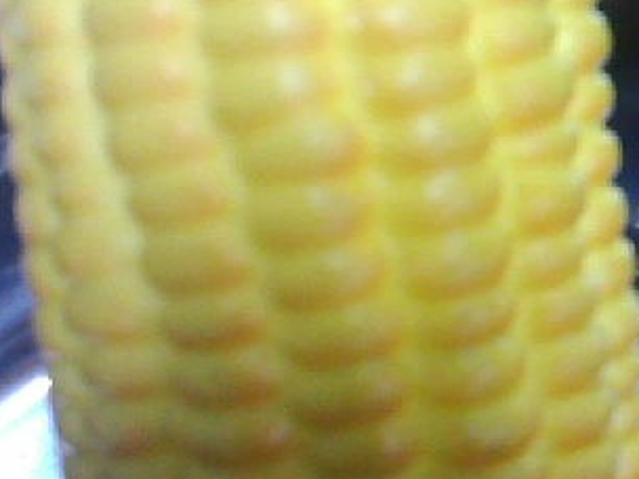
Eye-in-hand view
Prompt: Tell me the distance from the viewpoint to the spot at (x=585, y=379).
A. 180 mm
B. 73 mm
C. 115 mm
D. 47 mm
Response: B

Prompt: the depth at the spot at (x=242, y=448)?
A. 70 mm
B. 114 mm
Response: A

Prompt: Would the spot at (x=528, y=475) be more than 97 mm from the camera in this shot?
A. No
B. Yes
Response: A

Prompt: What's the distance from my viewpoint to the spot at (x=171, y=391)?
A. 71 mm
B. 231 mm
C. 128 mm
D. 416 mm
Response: A

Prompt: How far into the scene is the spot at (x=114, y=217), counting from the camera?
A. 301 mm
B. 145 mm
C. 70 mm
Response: C

